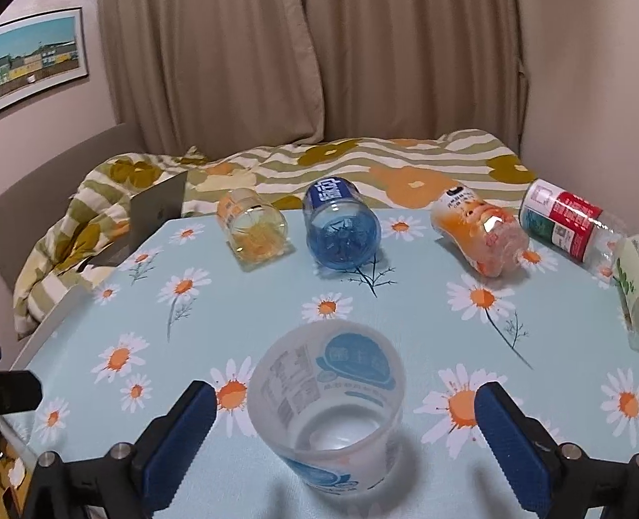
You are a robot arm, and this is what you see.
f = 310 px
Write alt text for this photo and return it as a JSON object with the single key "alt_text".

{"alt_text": "A robot gripper's view of a translucent plastic cup and several bottles on a daisy-patterned cloth, with a bed and curtains behind."}

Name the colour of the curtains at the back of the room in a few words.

Beige-brown

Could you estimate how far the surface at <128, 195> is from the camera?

106.9 cm

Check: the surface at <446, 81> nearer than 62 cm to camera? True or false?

False

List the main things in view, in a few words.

Plastic cup, four bottles, daisy-print tablecloth, laptop, bed, curtains, framed picture, gripper jaws

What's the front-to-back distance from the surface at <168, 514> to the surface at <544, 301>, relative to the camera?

9.4 cm

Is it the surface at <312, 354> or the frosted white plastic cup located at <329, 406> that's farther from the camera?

The frosted white plastic cup located at <329, 406>

